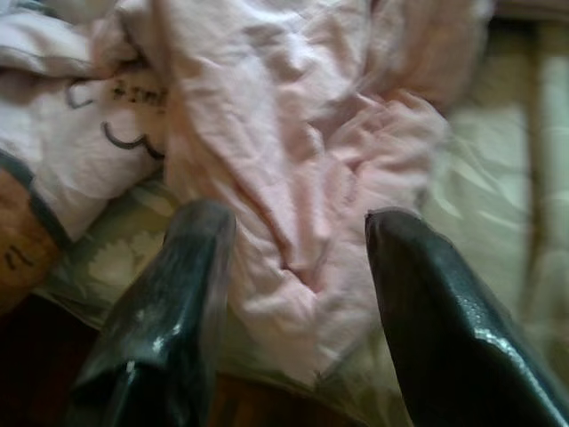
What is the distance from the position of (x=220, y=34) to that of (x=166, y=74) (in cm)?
4.5

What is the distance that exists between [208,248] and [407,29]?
0.794ft

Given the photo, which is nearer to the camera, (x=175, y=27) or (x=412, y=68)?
(x=175, y=27)

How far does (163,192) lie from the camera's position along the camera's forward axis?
24.2 centimetres

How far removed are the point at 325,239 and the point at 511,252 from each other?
0.116 metres

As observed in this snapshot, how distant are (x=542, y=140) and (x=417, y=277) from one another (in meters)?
0.249

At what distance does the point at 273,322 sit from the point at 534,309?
0.154 m

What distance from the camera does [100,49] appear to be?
24.6cm

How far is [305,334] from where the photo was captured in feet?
0.665

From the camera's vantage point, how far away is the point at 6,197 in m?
0.221

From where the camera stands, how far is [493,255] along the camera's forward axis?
0.217 meters

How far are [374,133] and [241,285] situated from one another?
0.133m

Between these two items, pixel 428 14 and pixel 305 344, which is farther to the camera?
pixel 428 14

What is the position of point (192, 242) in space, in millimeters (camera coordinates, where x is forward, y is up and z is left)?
(68, -6, 17)

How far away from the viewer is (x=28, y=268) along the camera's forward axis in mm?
235

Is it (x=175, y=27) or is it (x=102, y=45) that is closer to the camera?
(x=175, y=27)

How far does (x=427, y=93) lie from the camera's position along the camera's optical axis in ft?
0.818

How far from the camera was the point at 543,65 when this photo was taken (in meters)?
0.271

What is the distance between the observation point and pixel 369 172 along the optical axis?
0.756 ft

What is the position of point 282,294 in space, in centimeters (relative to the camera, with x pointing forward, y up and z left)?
(20.0, -4.8, -0.1)

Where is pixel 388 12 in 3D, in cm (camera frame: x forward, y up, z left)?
(24.6, 13.8, -7.5)
